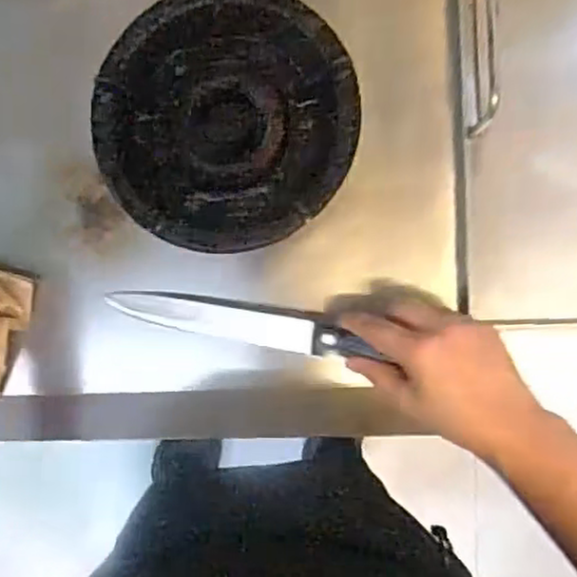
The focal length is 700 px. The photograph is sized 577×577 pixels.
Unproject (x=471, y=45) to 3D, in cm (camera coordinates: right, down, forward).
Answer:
(13.4, -18.2, 57.4)

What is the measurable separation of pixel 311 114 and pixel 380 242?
0.412 feet

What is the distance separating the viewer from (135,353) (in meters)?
0.74

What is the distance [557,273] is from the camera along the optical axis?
60.3cm

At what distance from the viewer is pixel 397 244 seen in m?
0.62

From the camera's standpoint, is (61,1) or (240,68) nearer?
(240,68)

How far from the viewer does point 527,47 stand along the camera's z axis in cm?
60.6

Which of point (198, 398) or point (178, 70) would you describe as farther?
point (198, 398)

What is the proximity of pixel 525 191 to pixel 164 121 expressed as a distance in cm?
29.7

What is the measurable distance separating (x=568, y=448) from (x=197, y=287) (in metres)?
0.35

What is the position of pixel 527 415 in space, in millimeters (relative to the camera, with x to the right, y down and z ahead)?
(149, 82, 468)

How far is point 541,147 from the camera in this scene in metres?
0.61

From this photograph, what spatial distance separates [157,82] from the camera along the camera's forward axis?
1.883 feet

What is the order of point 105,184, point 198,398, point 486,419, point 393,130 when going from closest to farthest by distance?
point 486,419 → point 105,184 → point 393,130 → point 198,398

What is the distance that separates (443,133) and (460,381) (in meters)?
0.25

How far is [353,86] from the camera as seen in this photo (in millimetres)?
574

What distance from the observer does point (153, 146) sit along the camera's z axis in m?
0.58

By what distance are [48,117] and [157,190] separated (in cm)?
17.7

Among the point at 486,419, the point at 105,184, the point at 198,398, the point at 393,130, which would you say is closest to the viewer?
the point at 486,419

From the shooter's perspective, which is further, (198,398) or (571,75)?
(198,398)

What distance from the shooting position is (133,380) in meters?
0.74

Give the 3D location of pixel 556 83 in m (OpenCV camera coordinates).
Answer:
(0.206, -0.159, 0.605)
